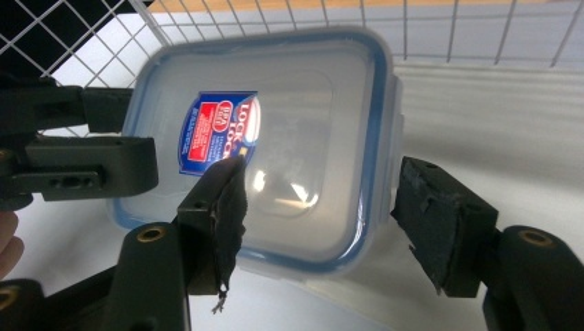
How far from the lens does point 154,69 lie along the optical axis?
15.3cm

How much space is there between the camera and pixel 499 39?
0.184 m

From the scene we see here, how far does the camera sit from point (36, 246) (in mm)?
235

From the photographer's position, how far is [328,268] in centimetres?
10.5

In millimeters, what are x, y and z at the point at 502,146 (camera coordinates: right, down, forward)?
(102, -9, 144)

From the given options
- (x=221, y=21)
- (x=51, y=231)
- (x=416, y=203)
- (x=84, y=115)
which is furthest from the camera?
(x=221, y=21)

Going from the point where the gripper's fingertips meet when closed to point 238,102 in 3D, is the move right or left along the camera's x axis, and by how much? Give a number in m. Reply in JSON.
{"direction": "left", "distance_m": 0.032}

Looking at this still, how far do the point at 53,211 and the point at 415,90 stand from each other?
0.298 m

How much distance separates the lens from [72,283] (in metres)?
0.203

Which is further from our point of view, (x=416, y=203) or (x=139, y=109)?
(x=139, y=109)

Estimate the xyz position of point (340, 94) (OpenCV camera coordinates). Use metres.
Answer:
(0.020, -0.028, 0.119)

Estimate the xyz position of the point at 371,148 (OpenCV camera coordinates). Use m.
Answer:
(0.029, -0.006, 0.110)

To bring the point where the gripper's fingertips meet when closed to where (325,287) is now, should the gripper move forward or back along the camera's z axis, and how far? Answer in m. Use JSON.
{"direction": "forward", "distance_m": 0.026}

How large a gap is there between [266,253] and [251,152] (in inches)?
1.63

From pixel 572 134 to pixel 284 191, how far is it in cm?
13.5

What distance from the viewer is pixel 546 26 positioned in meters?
0.179

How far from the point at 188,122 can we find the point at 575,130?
180mm

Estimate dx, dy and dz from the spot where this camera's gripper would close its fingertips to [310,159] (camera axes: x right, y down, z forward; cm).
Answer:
(-0.1, -0.9, 0.5)

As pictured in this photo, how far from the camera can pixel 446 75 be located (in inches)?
7.01

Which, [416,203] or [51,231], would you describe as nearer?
[416,203]

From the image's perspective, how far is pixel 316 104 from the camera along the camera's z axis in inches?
4.80

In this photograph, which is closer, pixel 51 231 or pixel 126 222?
pixel 126 222

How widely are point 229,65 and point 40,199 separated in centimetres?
24.5

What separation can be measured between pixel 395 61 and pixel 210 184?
0.167m

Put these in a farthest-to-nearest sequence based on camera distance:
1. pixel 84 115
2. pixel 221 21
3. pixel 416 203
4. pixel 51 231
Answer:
1. pixel 221 21
2. pixel 51 231
3. pixel 84 115
4. pixel 416 203

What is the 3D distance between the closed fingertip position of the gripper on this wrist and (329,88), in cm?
3.9

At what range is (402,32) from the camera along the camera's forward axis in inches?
8.60
